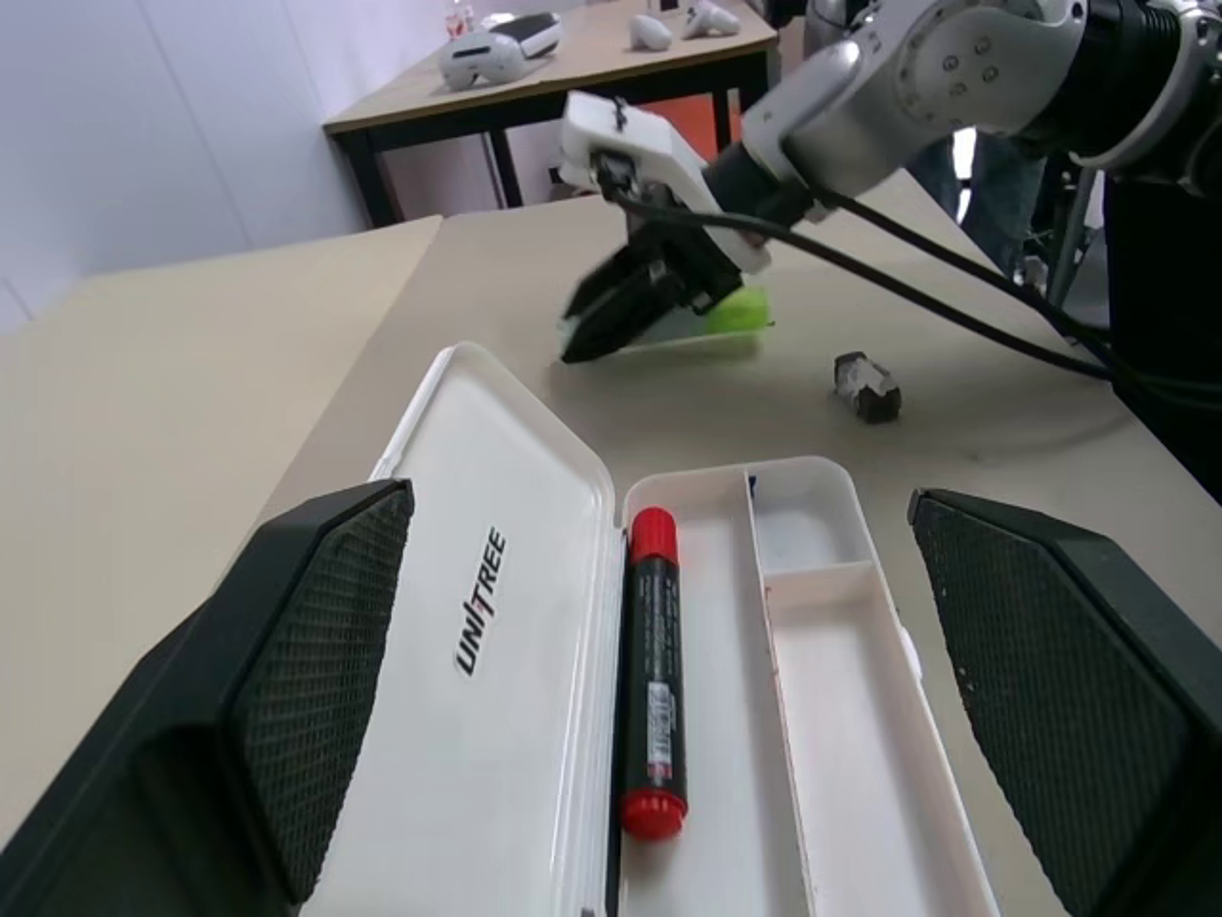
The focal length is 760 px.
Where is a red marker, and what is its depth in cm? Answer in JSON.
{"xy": [648, 669], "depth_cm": 21.2}
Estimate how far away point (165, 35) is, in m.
0.806
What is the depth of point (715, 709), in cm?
22.0
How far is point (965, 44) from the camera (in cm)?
26.5
